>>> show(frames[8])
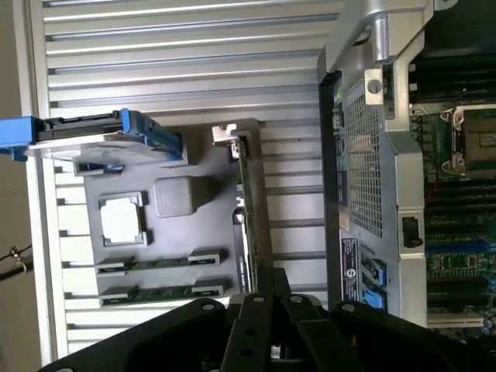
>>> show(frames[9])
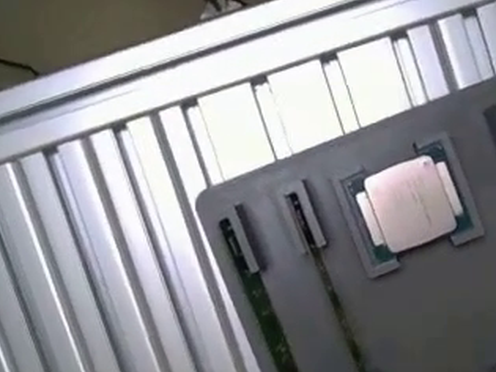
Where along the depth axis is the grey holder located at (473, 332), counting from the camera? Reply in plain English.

Somewhere near 31.1 centimetres.

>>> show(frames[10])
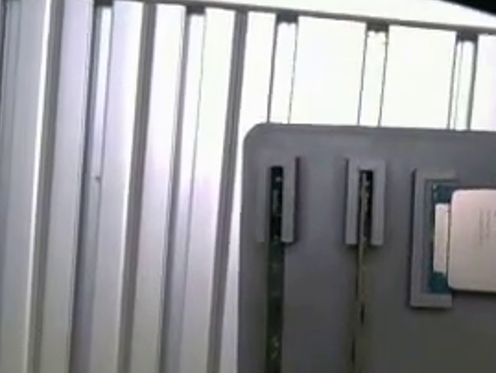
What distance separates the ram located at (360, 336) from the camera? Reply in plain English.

The camera is 30.2 centimetres from the ram located at (360, 336).

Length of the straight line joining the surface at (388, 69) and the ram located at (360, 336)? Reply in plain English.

Estimated: 11.7 centimetres.

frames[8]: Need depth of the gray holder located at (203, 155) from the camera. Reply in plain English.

35.5 centimetres or so.

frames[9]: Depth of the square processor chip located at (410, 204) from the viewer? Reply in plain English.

It's roughly 30.6 centimetres from the lens.

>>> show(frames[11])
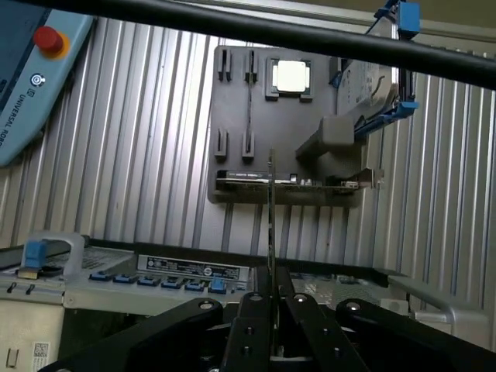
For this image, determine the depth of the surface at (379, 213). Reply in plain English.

The camera is 41.4 centimetres from the surface at (379, 213).

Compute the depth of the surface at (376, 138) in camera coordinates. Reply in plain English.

The surface at (376, 138) sits about 42.3 centimetres away.

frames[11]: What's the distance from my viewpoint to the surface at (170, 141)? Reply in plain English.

Estimated at 41.0 centimetres.

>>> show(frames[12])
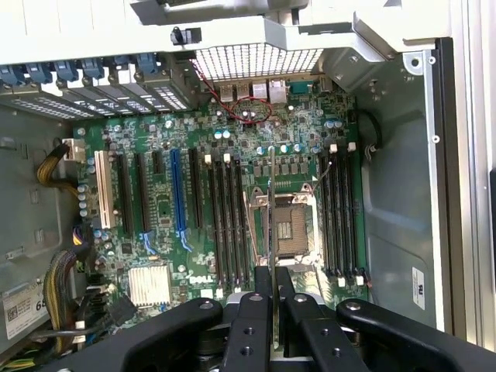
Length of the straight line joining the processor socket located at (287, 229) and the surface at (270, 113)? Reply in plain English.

roughly 13.3 centimetres

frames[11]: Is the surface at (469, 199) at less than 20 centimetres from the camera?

no

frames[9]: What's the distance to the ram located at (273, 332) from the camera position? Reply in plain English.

Estimated at 31.2 centimetres.

